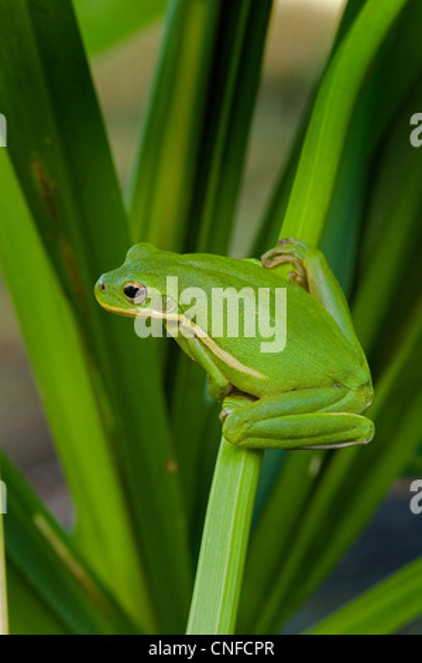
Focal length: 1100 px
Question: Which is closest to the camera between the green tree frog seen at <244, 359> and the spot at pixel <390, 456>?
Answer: The green tree frog seen at <244, 359>

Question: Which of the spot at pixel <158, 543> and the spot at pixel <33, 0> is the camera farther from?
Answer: The spot at pixel <158, 543>

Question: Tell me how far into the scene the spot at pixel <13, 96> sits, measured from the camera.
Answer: Approximately 6.8 in

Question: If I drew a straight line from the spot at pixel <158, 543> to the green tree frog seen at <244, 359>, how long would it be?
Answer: Approximately 2.4 in

